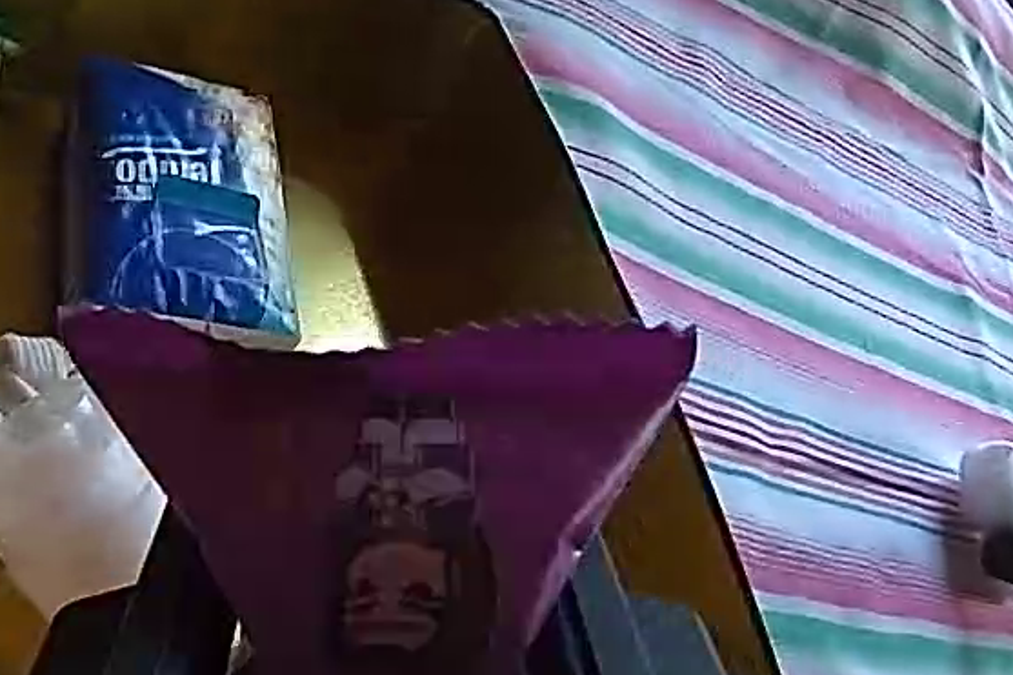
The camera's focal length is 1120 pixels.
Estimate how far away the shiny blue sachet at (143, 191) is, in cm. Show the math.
Real size: about 5.3 cm
Edges: (66, 179), (285, 215)
Size in pixels = sqrt((285 - 66)^2 + (215 - 179)^2) = 222 px
Distance = focal length * real size / size in pixels = 1120 * 5.3 / 222 = 26.7 cm
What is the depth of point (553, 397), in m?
0.09
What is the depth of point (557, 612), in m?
0.09
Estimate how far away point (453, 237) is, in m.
0.33
